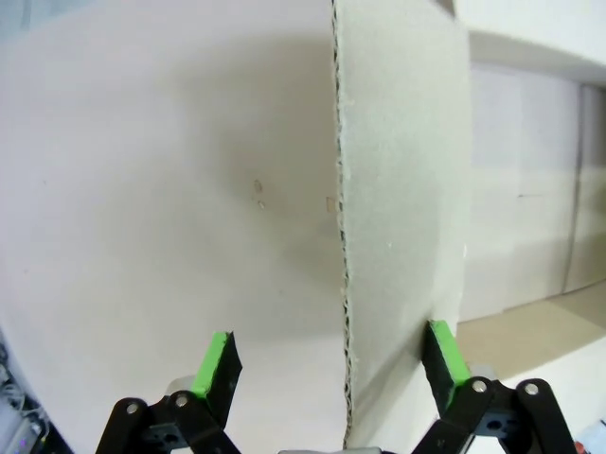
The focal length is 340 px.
From the look of it, point (x=221, y=78) is 23.2 cm from the camera.
From the camera's viewpoint, the closer of point (x=93, y=246) and point (x=423, y=164) is point (x=423, y=164).
The camera sees point (x=582, y=357) at a depth of 23.3 cm.
In camera coordinates, point (x=52, y=344) has a depth of 28.2 cm.
From where the picture was taken, point (x=328, y=229) is about 27.4 cm away.
Along the camera's viewing axis, point (x=285, y=231) is 27.1 cm out.
As the crow flies, point (x=285, y=231) to point (x=582, y=357) is 30.7 cm.
